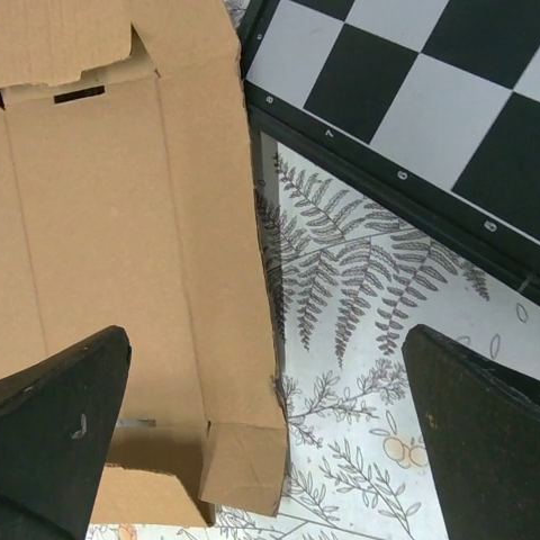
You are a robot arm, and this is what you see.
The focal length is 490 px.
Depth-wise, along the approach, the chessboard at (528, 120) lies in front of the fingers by 5.0 centimeters.
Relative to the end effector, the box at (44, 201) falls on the left.
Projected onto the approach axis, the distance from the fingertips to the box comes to 11.4 centimeters.
